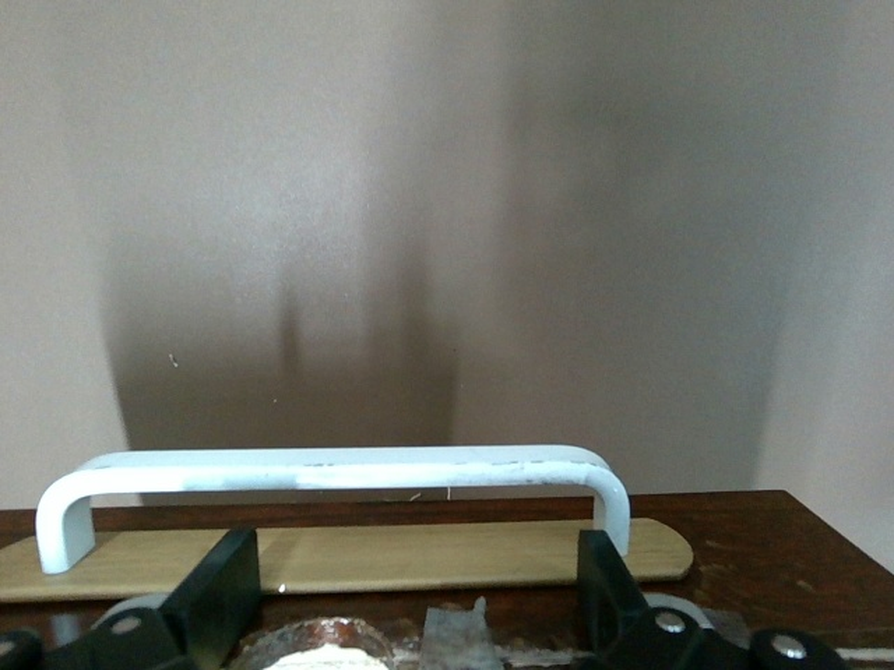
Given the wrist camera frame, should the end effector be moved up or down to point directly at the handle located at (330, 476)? Up
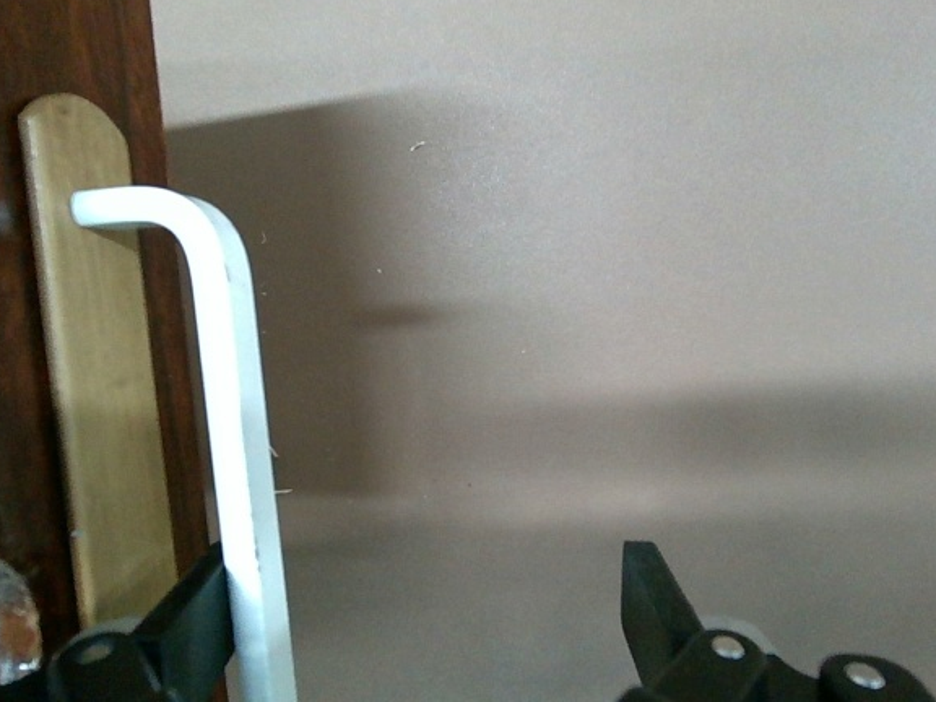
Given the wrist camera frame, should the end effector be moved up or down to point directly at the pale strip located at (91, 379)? Up
